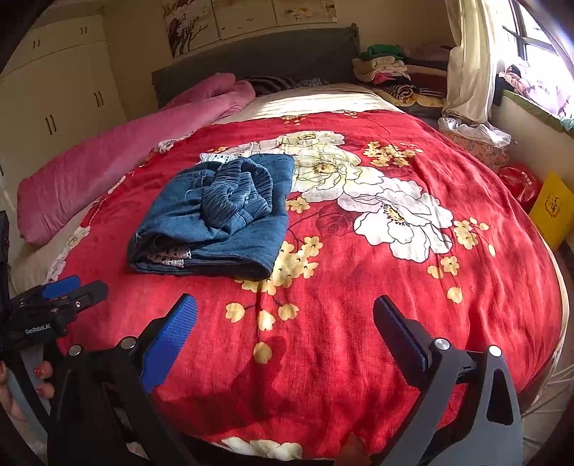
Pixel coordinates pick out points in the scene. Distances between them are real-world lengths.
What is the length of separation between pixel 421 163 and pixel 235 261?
312 millimetres

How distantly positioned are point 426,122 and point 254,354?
1725 millimetres

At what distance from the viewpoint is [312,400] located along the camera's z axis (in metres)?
0.125

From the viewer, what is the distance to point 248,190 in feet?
0.747

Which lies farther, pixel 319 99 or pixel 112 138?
pixel 319 99

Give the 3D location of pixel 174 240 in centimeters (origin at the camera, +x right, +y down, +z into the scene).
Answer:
(-11.0, 0.4, 20.0)

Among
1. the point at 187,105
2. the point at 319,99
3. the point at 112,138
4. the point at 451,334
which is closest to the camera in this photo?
the point at 451,334

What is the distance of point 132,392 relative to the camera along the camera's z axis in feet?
0.132

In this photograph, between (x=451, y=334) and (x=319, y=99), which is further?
(x=319, y=99)

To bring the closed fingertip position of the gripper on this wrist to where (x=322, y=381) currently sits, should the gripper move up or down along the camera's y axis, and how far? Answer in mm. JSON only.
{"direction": "down", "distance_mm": 69}

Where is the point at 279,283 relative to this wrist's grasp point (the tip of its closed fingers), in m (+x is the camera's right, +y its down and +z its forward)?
(-0.006, 0.006, 0.066)

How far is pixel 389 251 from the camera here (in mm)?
197

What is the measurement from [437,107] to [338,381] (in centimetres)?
179.4

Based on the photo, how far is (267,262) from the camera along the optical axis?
0.190 m

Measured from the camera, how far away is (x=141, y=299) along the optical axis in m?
0.202

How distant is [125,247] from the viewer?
27.2 cm

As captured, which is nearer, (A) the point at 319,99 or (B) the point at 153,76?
(A) the point at 319,99

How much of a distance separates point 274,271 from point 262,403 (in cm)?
12.0

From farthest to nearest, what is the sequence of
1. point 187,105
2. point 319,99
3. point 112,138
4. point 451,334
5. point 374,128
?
point 319,99, point 187,105, point 112,138, point 374,128, point 451,334

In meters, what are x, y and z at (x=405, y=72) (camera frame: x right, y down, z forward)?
(0.891, -1.209, 1.104)

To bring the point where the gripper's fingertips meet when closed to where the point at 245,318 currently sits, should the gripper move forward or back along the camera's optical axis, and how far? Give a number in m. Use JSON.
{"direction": "forward", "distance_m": 0.046}

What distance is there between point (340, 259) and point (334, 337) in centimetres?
7.6

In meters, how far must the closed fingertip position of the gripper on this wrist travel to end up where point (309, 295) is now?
0.055

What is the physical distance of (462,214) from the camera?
0.210m

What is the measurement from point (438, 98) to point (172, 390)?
1931 mm

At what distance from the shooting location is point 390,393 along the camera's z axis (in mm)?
117

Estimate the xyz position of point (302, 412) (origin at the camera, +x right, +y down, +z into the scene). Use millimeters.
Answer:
(13, 128, 122)
